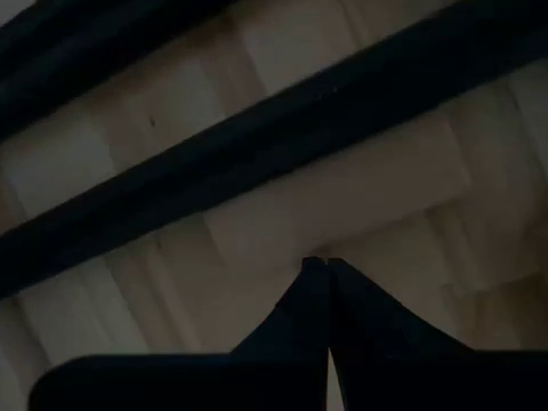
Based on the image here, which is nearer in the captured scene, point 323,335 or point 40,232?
point 323,335

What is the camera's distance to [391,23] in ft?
0.345

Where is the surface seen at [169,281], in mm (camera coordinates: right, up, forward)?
(-39, -29, 142)

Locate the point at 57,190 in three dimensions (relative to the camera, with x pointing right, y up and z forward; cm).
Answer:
(-8.2, 0.6, 14.5)

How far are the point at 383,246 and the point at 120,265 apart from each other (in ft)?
0.326

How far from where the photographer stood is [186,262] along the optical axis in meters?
0.139

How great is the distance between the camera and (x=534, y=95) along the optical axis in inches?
3.95

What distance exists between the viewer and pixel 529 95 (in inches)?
3.96

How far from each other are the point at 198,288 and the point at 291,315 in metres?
0.079

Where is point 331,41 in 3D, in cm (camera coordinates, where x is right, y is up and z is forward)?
(1.7, 4.9, 11.0)

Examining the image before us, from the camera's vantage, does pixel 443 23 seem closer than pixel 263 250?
Yes

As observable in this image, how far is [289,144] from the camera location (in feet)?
0.329

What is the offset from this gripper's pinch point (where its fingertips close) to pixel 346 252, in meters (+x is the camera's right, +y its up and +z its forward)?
(0.008, 0.004, 0.014)

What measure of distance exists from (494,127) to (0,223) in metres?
0.185

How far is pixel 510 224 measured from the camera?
109 mm

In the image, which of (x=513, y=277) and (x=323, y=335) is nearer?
(x=323, y=335)

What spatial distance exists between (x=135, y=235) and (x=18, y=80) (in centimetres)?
6.0

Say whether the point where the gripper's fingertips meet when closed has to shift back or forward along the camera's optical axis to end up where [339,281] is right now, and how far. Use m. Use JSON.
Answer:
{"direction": "back", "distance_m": 0.023}

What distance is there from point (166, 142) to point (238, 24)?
0.045m

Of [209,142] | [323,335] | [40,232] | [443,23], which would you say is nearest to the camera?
[323,335]

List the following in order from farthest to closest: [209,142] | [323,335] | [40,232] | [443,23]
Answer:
[40,232] → [209,142] → [443,23] → [323,335]

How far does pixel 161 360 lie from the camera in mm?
35

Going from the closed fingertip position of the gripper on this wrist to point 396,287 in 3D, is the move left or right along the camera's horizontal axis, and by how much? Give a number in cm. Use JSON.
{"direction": "right", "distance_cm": 2.5}

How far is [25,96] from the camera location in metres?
0.121

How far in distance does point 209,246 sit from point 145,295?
3.5cm

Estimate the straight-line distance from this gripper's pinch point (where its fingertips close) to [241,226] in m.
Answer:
0.030

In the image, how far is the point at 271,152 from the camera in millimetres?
102
